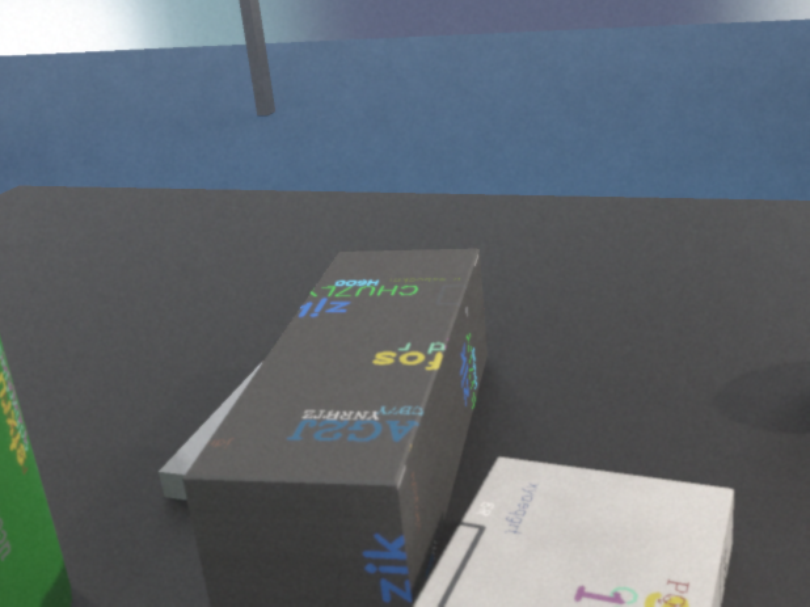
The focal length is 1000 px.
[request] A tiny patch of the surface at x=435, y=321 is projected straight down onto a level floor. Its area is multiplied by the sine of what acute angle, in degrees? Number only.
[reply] 90
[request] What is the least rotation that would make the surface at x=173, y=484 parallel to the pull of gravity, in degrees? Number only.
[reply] 0
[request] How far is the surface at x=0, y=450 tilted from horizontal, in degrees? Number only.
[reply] 90
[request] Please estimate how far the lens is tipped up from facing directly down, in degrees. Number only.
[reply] 66
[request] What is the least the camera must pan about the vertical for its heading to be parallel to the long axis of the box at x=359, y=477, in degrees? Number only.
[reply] 14
